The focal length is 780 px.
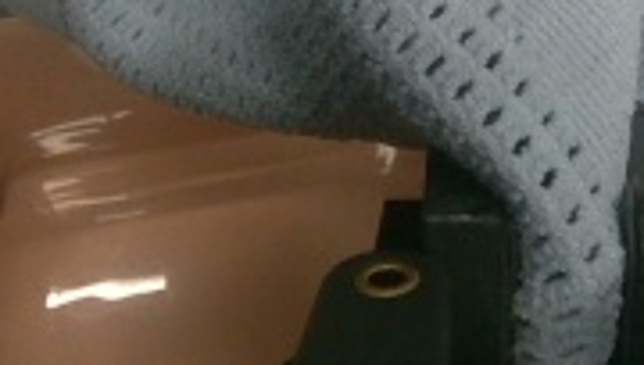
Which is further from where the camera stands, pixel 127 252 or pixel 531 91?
pixel 127 252

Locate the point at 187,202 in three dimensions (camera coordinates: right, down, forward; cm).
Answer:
(-4.2, 0.6, 26.3)

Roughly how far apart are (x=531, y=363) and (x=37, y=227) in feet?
0.665

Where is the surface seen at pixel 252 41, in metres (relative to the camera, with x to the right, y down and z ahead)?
(-0.008, -0.018, 0.101)

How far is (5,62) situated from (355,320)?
16.7 cm

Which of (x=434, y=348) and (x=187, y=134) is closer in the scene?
(x=434, y=348)

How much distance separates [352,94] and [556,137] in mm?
26

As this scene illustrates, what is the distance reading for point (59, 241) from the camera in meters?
0.255

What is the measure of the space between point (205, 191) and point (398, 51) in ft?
0.611

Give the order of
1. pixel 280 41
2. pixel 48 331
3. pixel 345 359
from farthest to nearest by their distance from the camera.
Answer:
pixel 48 331, pixel 280 41, pixel 345 359

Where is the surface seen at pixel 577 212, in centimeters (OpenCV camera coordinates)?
(2.8, 0.3, 8.1)

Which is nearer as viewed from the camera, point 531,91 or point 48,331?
point 531,91

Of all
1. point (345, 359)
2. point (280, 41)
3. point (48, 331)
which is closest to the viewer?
point (345, 359)

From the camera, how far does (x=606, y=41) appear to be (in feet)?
0.293

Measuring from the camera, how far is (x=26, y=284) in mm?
250

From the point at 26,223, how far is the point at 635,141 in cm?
20.7

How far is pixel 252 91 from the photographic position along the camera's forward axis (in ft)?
0.345

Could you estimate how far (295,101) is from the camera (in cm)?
10.2

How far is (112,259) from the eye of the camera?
25.5 cm

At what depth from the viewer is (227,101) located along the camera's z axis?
0.357 ft

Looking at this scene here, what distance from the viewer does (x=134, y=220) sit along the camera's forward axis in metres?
0.259

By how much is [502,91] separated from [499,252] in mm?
17

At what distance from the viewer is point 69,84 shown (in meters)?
0.224
